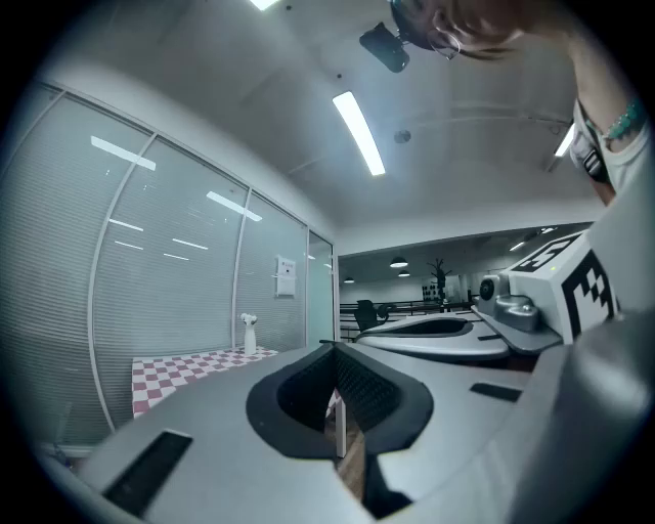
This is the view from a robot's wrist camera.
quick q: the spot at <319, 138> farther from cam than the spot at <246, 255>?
yes
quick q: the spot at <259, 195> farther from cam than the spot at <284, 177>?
no
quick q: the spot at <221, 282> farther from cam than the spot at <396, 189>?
no
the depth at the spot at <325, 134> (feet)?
5.6
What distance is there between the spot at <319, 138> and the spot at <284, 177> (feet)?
2.4
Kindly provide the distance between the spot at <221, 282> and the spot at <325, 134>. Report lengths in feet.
7.0
